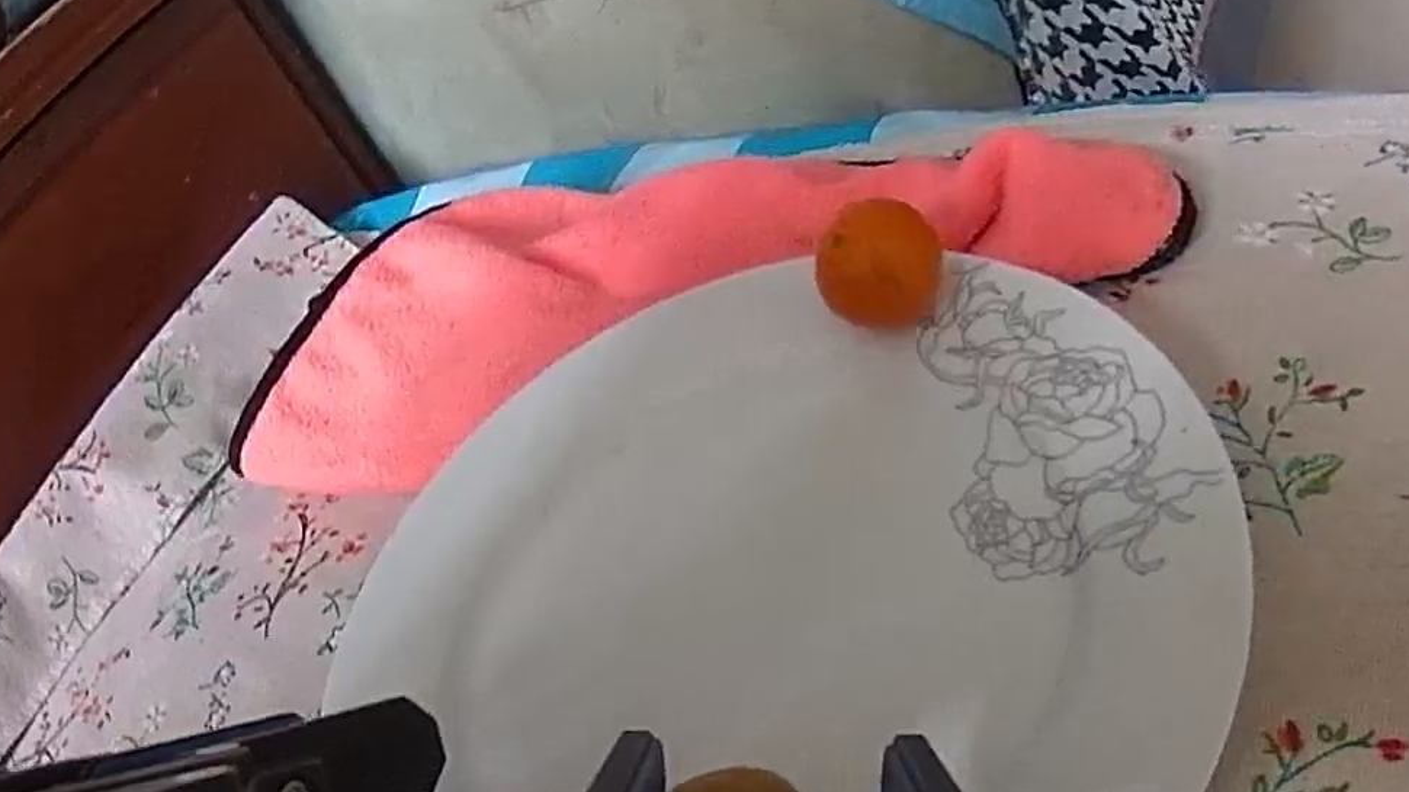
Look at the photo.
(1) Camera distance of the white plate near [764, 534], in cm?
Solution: 23.9 cm or so.
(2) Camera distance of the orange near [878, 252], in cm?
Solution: 24.4 cm or so.
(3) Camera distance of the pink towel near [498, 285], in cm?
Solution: 31.5 cm or so.
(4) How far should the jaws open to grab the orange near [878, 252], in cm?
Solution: Roughly 3.0 cm.
